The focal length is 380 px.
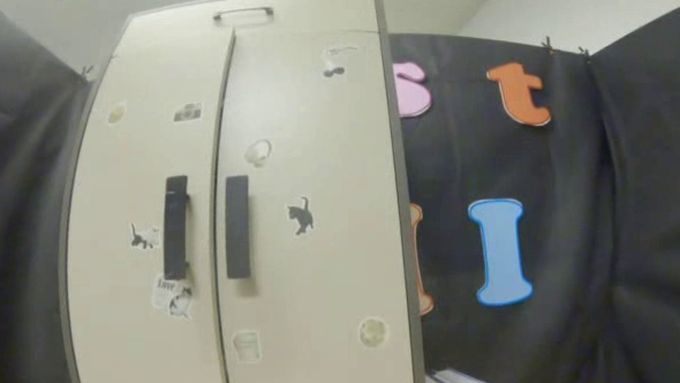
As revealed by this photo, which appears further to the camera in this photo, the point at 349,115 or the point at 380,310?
the point at 349,115

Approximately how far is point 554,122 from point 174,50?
3.467 feet

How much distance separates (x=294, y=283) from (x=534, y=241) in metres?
0.738

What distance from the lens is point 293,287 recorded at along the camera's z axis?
0.466 meters

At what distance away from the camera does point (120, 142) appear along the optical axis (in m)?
0.514

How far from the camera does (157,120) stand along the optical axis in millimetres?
530

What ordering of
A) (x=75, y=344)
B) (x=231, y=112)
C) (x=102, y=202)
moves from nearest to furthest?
(x=75, y=344)
(x=102, y=202)
(x=231, y=112)

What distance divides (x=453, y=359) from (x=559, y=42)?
4.998 ft

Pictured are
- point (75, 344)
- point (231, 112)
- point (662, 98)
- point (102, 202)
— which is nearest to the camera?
point (75, 344)

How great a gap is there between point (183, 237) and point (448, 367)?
75.1 centimetres

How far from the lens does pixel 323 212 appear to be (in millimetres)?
507

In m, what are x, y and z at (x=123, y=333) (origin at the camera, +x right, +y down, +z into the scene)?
(-0.309, 0.200, 0.412)

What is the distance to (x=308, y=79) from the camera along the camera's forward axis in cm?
58.9

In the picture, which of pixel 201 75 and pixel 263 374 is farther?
pixel 201 75

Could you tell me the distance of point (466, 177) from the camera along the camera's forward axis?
97.0 centimetres

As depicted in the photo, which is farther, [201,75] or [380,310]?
[201,75]

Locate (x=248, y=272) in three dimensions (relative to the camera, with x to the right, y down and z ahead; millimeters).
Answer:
(-121, 115, 459)

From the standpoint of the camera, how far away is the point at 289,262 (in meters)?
0.478

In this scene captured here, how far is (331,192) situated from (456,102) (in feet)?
2.341

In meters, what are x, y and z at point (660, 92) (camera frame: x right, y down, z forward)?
(0.926, -0.418, 0.767)

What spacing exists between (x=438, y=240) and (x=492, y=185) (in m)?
0.240

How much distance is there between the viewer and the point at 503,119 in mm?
1025

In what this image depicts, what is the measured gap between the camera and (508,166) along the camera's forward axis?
0.973 m
